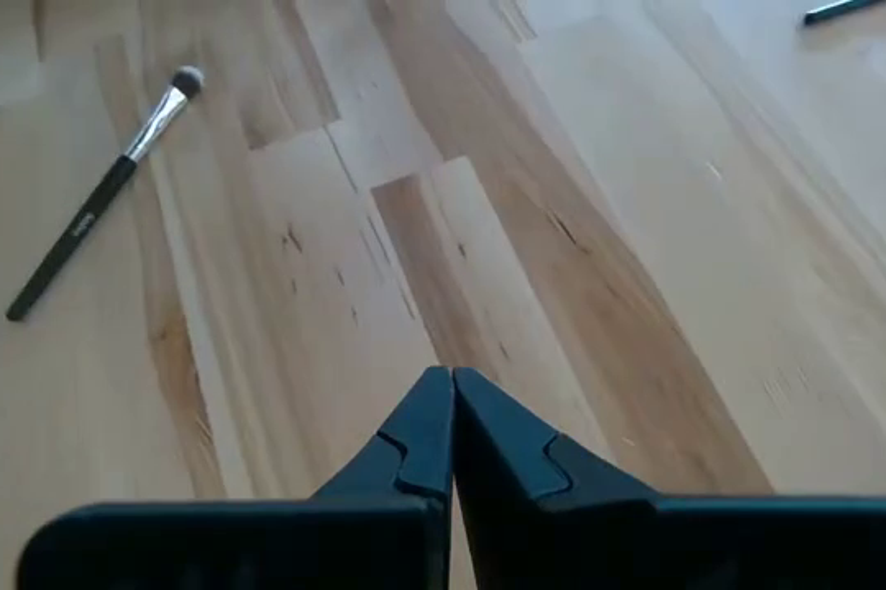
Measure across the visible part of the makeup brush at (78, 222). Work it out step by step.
Actual span ≈ 13.7 cm
Edges: (7, 315), (198, 69)
Apparent span = √((198 − 7)² + (315 − 69)²) = 311 px
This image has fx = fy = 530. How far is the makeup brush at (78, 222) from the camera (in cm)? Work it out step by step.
Depth = focal length × actual span ÷ apparent span = 530 × 13.7 ÷ 311 = 23.3 cm
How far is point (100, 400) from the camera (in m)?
0.202
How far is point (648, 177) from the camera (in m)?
0.218
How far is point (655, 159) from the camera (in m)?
0.220
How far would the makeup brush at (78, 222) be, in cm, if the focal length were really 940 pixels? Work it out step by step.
Depth = focal length × actual span ÷ apparent span = 940 × 13.7 ÷ 311 = 41.4 cm
